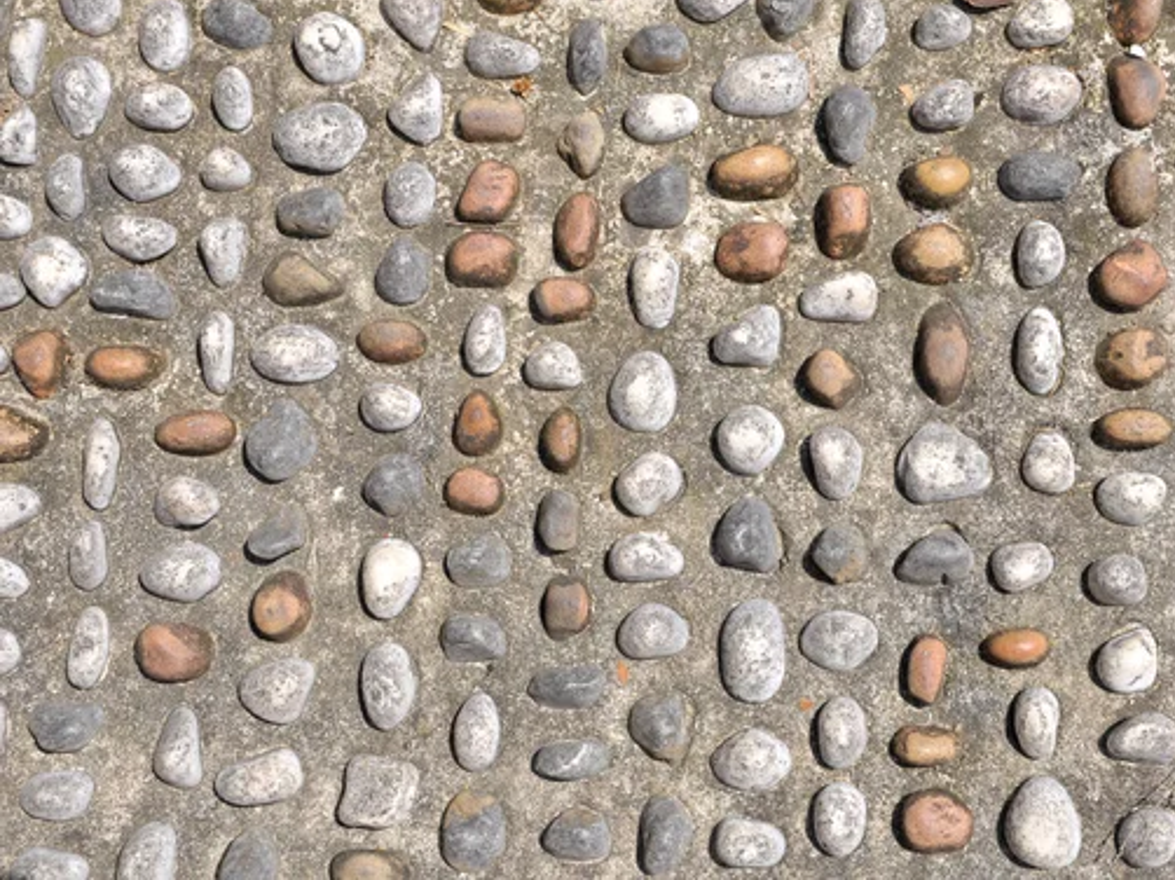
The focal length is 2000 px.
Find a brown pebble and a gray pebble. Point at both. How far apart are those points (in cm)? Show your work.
Brown pebble: pixel (944, 352), depth ≈ 111.7 cm
Gray pebble: pixel (752, 651), depth ≈ 112.1 cm
Offset in the image plane ≈ 19.9 cm
Depth offset = 112.1 − 111.7 = 0.4 cm
Distance = √(offset in the image plane² + depth offset²) = √(19.9² + 0.4²) = 19.9 cm
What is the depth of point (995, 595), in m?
1.13
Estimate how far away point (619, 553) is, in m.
1.12
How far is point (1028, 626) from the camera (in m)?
1.13
